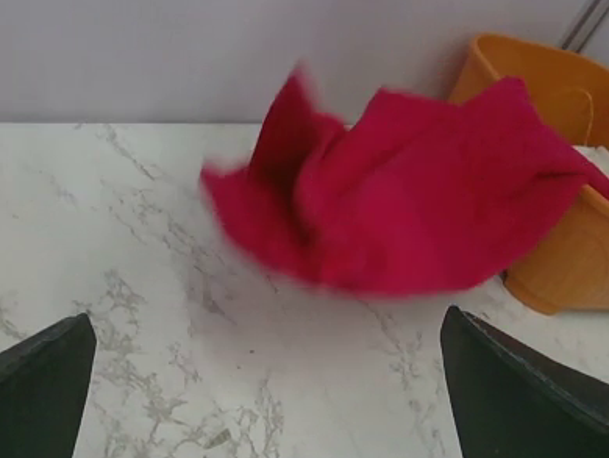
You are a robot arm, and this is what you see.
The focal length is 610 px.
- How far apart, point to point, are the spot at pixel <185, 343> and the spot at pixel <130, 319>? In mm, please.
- 52 millimetres.
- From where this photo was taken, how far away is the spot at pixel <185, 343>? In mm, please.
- 524 millimetres.
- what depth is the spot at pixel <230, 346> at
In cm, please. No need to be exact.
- 54 centimetres.
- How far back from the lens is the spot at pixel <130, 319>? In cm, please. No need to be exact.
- 52 centimetres.
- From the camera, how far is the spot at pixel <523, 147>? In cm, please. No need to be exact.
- 64 centimetres.
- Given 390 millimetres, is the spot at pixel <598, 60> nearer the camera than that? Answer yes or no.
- No.
